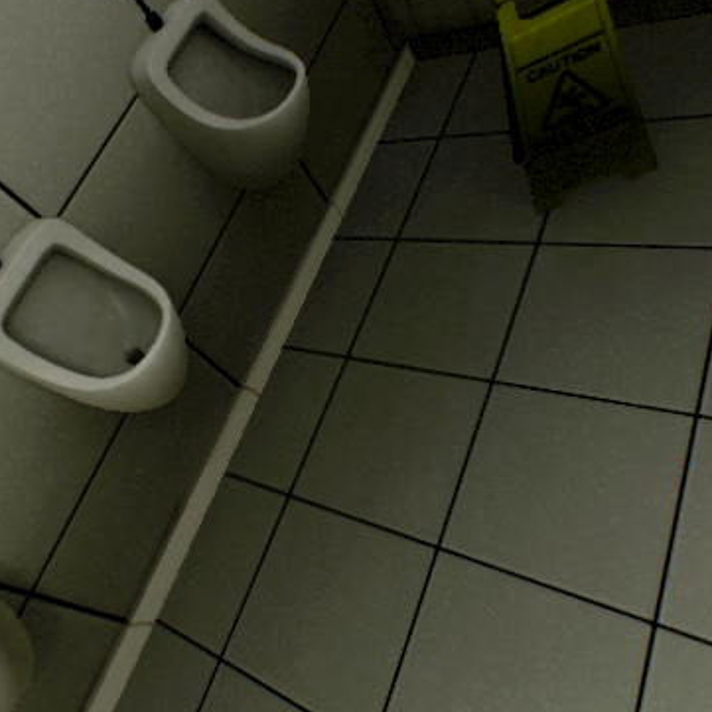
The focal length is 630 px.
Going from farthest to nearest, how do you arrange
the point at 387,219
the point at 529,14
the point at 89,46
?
the point at 387,219
the point at 529,14
the point at 89,46

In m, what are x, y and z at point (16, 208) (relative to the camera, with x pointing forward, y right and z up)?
(1.40, -0.81, 0.35)

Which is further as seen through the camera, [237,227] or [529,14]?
[237,227]

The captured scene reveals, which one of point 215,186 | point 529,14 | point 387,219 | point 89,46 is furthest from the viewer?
point 387,219

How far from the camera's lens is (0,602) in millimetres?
1391

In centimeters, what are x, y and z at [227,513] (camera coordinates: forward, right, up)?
(204, -43, -51)

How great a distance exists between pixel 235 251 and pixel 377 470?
84cm

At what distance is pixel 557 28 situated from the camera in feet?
5.65

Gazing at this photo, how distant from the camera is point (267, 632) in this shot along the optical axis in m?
1.80

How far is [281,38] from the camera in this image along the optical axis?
2.10 metres

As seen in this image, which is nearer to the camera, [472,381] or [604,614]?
[604,614]

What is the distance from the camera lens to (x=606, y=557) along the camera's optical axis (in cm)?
157

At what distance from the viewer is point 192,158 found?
184 cm

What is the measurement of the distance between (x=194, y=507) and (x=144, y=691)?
21.4 inches

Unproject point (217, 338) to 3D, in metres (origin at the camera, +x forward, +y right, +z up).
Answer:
(2.04, -0.46, 0.06)

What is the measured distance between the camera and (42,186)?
4.74ft

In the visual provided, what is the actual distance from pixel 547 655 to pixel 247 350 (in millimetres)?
1254

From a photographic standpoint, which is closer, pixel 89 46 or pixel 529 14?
pixel 89 46

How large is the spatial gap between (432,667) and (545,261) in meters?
1.21

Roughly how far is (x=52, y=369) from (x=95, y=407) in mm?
310

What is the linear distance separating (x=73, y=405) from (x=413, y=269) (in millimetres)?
1217

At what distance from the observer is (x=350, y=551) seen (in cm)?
182

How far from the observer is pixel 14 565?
60.2 inches
